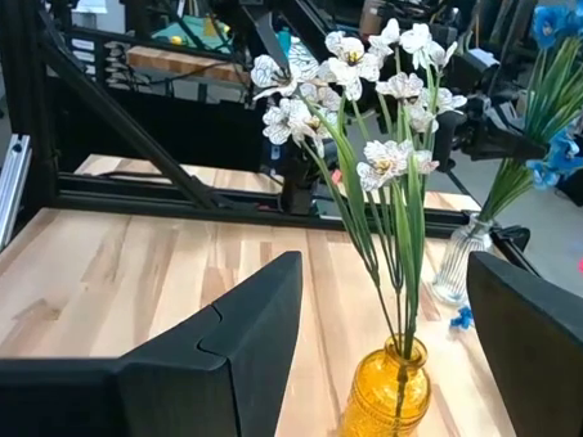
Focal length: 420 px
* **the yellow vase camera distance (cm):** 32
